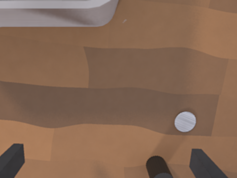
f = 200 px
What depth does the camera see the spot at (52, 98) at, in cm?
About 16.1 cm.

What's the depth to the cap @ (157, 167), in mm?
About 161 mm.

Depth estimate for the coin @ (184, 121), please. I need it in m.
About 0.170 m.

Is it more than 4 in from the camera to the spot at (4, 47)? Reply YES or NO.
YES.

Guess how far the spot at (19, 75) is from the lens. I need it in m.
About 0.155 m.

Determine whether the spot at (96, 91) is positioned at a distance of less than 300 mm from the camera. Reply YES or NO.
YES.

